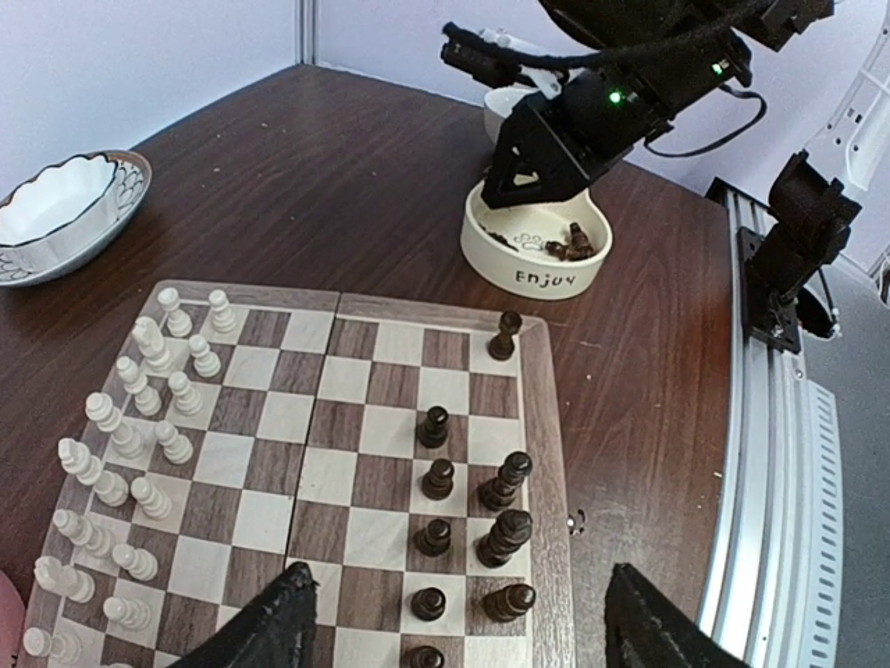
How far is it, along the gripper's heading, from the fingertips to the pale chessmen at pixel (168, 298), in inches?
About 6.8 inches
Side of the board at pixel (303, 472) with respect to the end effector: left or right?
Left
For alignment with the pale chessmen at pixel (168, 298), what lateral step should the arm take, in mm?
Left by 179 millimeters
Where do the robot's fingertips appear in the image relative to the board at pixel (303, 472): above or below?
Below
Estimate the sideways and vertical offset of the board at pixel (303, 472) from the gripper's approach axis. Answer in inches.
Left by 3.2 inches, down by 2.6 inches
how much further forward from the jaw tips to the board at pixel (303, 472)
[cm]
About 11.8 centimeters
